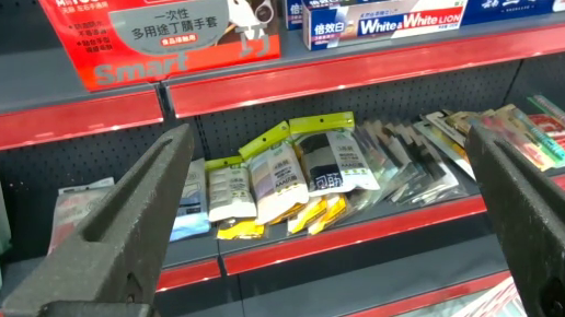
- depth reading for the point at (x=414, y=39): 485 mm
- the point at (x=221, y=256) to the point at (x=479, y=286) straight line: 766 mm
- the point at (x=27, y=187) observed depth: 875 mm
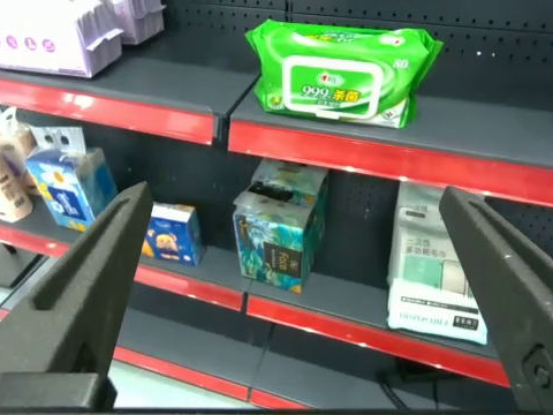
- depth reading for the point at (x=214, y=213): 925 mm
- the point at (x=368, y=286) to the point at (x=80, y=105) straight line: 606 mm
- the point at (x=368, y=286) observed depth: 776 mm
